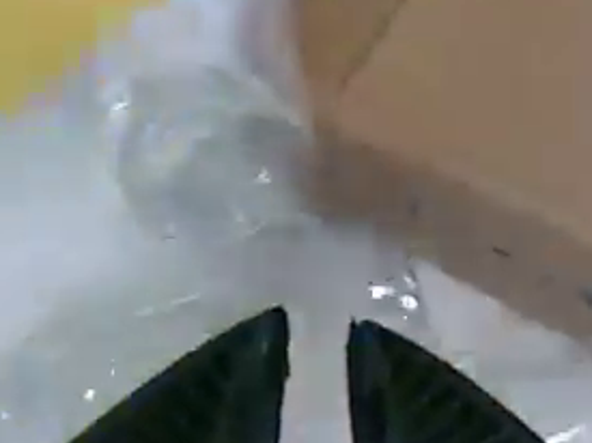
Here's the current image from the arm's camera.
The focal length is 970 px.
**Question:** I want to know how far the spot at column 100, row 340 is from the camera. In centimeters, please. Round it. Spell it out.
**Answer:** twenty-six centimetres

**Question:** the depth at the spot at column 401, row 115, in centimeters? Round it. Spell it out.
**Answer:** twenty-eight centimetres

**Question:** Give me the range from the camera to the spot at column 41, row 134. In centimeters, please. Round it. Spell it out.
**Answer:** thirty centimetres

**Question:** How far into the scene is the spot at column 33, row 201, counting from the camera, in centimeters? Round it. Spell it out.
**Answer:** twenty-nine centimetres

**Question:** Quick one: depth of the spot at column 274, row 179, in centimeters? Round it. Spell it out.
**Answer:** twenty-seven centimetres

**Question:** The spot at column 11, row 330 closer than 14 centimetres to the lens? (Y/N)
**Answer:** N

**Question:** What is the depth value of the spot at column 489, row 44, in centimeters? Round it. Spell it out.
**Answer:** twenty-nine centimetres

